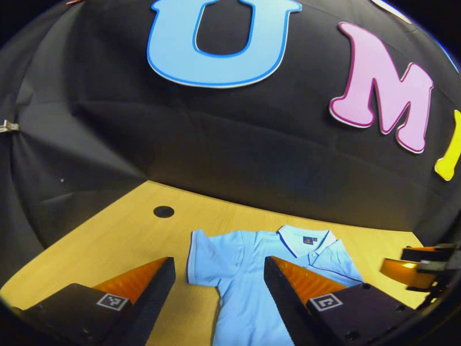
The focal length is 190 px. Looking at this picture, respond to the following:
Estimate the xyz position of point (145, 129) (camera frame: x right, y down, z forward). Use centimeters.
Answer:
(-20.0, -11.9, 38.9)

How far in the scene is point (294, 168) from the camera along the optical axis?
38.4cm

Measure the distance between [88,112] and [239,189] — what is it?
48.2 centimetres

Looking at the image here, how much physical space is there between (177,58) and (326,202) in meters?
0.51

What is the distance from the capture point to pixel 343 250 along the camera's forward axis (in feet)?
1.14

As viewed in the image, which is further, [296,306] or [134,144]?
[134,144]

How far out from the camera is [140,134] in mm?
398

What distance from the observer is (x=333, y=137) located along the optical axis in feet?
1.08

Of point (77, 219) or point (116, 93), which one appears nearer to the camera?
point (116, 93)

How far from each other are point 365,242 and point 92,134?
0.85 meters

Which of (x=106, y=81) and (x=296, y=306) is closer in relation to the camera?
(x=296, y=306)

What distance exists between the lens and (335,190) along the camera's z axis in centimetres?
39.3

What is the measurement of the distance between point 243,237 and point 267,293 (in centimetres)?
15.4

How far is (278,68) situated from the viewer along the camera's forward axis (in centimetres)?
28.2

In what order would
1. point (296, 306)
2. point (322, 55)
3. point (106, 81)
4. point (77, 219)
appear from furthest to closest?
point (77, 219) → point (106, 81) → point (322, 55) → point (296, 306)

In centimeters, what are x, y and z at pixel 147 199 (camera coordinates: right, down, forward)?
(-21.4, 7.7, 43.0)

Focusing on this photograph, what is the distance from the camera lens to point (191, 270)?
0.26m

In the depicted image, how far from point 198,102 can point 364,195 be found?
18.67 inches

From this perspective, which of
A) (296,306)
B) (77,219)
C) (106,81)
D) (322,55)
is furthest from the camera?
(77,219)

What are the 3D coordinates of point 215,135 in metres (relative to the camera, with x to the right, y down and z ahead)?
(-0.031, -0.089, 0.375)

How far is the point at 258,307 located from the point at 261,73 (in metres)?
0.45

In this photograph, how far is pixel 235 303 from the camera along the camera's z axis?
20.9 cm

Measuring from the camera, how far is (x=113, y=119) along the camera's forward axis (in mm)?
374
